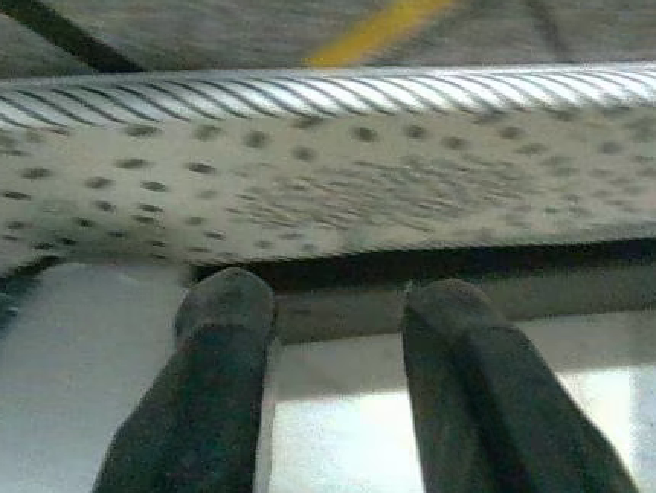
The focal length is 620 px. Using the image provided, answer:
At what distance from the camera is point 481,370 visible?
2.76 inches

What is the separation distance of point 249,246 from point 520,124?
0.363 feet

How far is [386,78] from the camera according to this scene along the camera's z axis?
148 millimetres

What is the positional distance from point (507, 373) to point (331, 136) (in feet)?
0.336

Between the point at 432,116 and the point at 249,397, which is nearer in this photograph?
the point at 249,397

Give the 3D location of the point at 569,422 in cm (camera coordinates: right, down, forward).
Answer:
(2.5, 1.8, 6.6)

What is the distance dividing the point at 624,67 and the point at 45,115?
0.460 ft

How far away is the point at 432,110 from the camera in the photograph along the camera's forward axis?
158 mm

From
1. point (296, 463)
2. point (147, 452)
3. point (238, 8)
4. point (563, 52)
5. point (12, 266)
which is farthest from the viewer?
point (296, 463)

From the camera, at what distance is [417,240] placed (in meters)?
0.273

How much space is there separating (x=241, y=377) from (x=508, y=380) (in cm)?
2.9

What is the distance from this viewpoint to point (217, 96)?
0.142 m

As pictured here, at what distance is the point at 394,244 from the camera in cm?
27.3

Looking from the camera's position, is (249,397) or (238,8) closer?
(249,397)

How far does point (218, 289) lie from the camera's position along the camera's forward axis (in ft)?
0.321

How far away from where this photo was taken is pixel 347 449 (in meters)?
0.470

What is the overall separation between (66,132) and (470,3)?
0.307 feet

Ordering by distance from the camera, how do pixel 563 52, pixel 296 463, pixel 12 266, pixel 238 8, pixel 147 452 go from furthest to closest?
pixel 296 463 → pixel 12 266 → pixel 563 52 → pixel 238 8 → pixel 147 452

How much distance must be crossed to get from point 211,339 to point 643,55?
140 mm

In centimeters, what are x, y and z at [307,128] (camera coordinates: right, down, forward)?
(-0.5, -2.9, 15.6)

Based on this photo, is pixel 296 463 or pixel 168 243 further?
pixel 296 463

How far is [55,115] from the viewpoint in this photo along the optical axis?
0.136 metres

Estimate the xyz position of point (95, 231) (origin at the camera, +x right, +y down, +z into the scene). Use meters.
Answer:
(-0.076, -0.005, 0.199)
